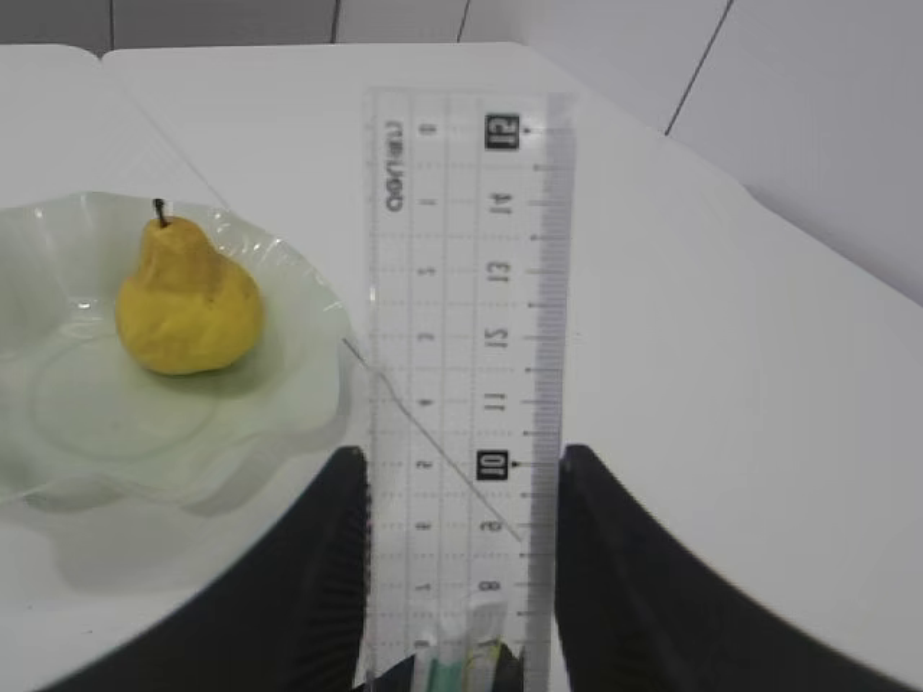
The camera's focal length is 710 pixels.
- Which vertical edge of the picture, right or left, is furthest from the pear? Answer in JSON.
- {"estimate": "right"}
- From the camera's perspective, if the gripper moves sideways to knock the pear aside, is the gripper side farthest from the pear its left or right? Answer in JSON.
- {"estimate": "right"}
